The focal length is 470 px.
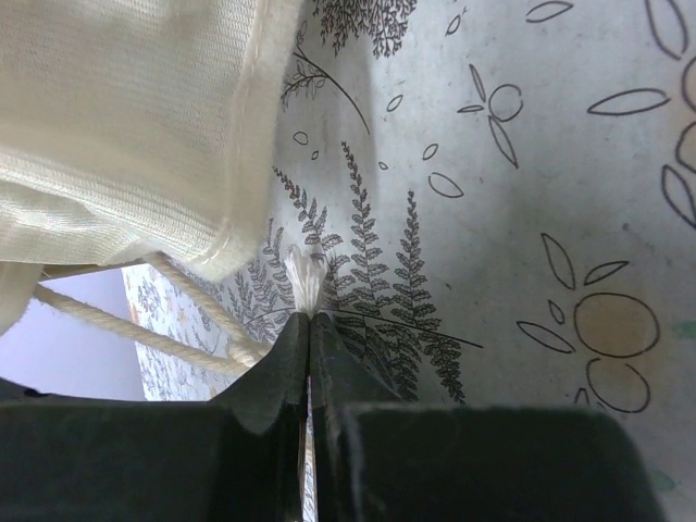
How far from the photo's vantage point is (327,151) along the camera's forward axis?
13.4 centimetres

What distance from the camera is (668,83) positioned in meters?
0.07

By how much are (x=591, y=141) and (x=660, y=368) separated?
0.04 m

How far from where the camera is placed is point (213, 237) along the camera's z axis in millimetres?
99

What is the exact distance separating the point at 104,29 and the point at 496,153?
3.22 inches

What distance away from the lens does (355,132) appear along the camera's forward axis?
0.402 ft

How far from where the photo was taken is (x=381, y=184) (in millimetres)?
117

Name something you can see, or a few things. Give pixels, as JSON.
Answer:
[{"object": "white cord", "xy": [307, 272]}]

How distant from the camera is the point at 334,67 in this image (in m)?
0.12

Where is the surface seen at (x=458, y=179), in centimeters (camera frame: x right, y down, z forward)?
(2.2, -1.6, 9.8)

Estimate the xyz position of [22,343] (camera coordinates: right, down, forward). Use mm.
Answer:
(-362, 91, 493)

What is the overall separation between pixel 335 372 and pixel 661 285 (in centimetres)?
5.6

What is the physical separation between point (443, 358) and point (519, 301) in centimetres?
2.7

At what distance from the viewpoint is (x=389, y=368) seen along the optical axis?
0.419ft

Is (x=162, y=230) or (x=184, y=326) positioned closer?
(x=162, y=230)

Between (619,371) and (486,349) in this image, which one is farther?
(486,349)

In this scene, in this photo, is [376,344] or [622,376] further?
[376,344]

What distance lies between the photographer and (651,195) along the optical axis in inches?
2.74
